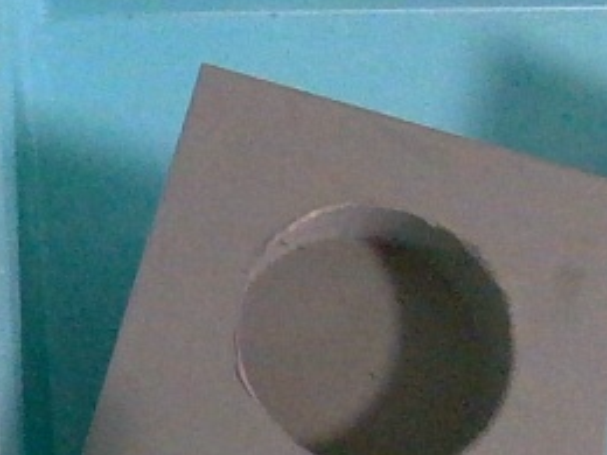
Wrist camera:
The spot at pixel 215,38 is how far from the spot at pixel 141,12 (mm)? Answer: I get 23 mm.
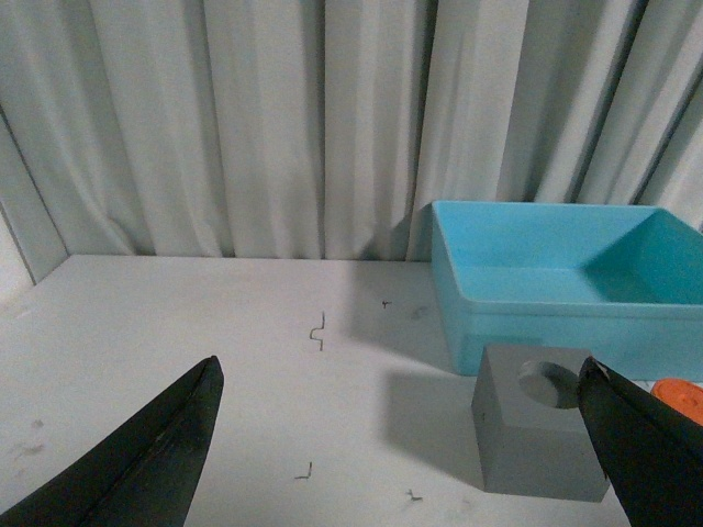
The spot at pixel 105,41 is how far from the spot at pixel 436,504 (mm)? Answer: I get 573 mm.
